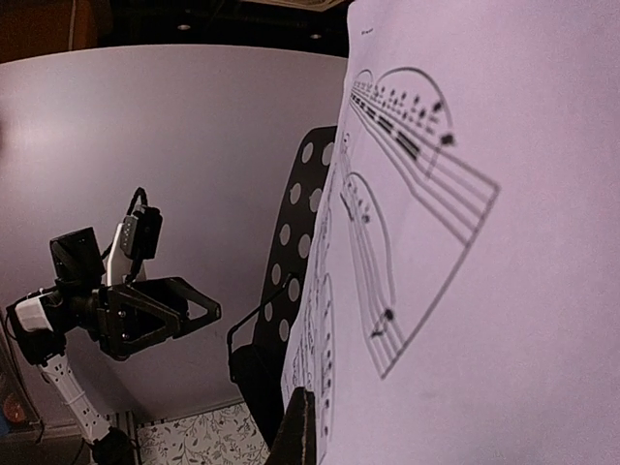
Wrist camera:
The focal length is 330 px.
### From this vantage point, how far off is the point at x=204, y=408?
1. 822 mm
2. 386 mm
1

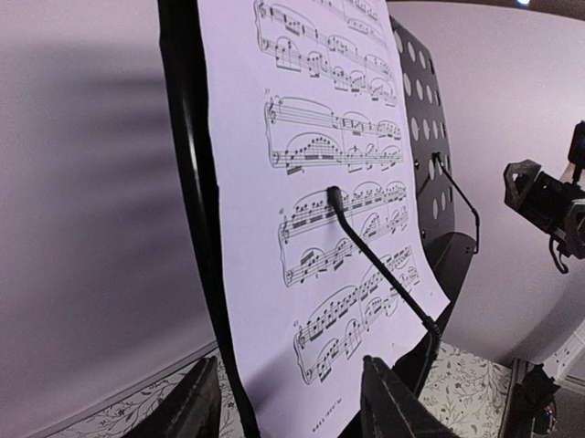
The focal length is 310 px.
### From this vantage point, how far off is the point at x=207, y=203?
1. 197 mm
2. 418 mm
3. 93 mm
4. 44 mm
3

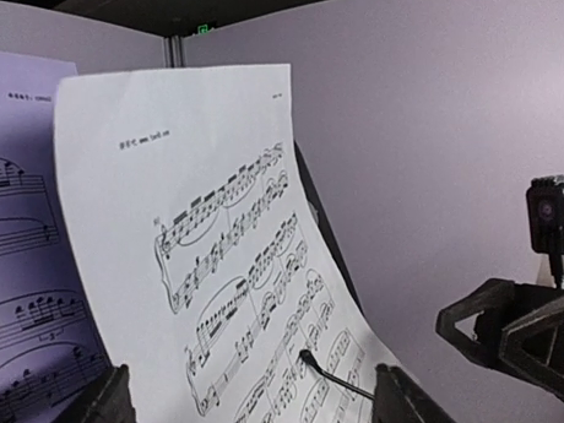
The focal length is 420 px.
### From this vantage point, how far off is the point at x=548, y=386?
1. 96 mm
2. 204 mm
2

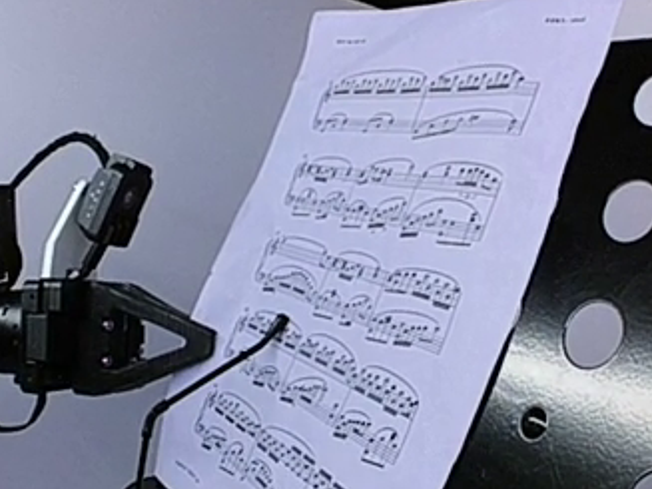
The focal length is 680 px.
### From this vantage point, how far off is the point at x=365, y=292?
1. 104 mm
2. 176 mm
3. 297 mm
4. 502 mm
3

